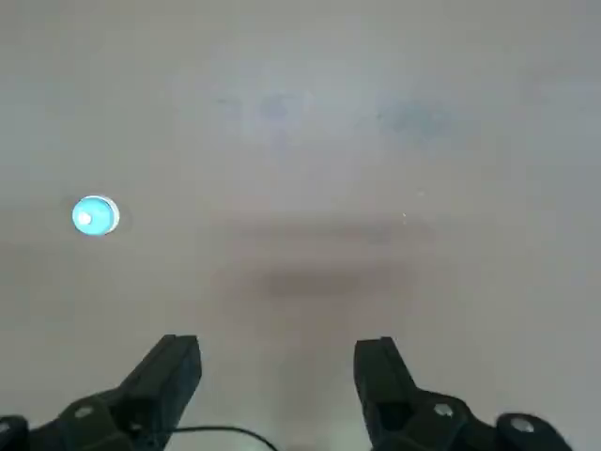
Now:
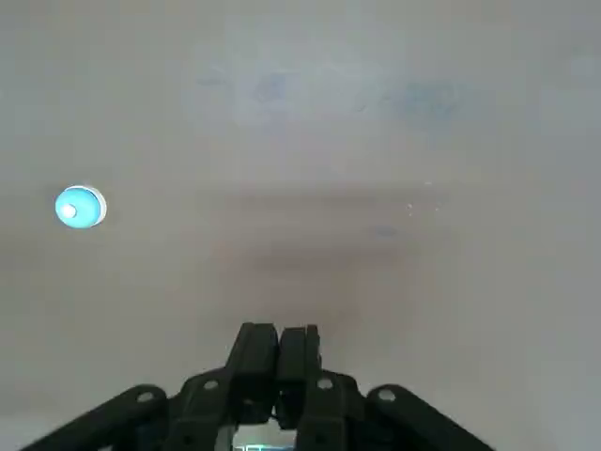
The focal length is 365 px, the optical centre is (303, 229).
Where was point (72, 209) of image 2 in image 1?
[88, 217]
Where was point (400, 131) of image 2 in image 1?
[393, 145]
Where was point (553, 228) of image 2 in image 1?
[539, 236]
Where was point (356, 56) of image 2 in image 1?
[351, 78]
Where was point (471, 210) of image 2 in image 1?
[461, 219]
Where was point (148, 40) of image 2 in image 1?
[163, 64]
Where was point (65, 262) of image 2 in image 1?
[78, 268]
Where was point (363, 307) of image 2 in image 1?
[361, 313]
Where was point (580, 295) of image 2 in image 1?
[568, 301]
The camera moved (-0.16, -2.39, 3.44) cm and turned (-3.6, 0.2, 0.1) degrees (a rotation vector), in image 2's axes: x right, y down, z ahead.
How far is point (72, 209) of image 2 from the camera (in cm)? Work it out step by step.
Same point in image 1: (88, 217)
Lens distortion: small
Corrected for the turn = (88, 217) rotated by (3.6, -0.2, -0.1) degrees = (85, 194)
Disparity in y = 194 - 209 = -15 px
Pixels from centre = 194 - 229 = -35 px
Depth = (focal length * move down - pixels from centre * move ahead) / disparity = (365 * (-2.39) - (-35) * 3.44) / (-15) = (-872.35 - (-120.4)) / (-15) = -751.95 / (-15) = 50.1 cm
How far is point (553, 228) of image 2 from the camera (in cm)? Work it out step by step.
Same point in image 1: (539, 236)
Lens distortion: small
Corrected for the turn = (539, 236) rotated by (3.6, -0.2, -0.1) degrees = (537, 213)
Disparity in x = 537 - 553 = -16 px
Pixels from centre = 537 - 303 = 234 px
Depth = (focal length * move right - pixels from centre * move ahead) / disparity = (365 * (-0.16) - 234 * 3.44) / (-16) = (-58.4 - 804.96) / (-16) = -863.36 / (-16) = 54.0 cm
